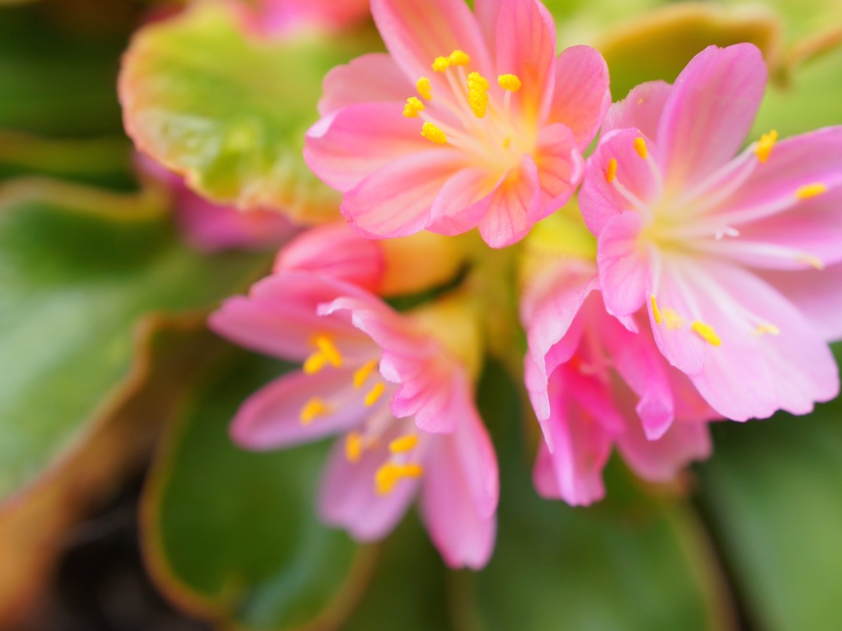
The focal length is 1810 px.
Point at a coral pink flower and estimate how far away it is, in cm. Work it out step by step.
Location: (734, 234)
Opposite edges: (662, 81), (812, 405)
Span in the image = sqrt((812 - 662)^2 + (405 - 81)^2) = 357 px
Physical span: about 2.7 cm
Distance = focal length * physical span / span in the image = 1810 * 2.7 / 357 = 13.7 cm
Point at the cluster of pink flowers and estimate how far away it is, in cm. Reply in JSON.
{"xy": [598, 279], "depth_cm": 12.8}
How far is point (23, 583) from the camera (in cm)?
18.0
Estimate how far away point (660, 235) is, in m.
0.14
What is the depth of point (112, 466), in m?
0.18
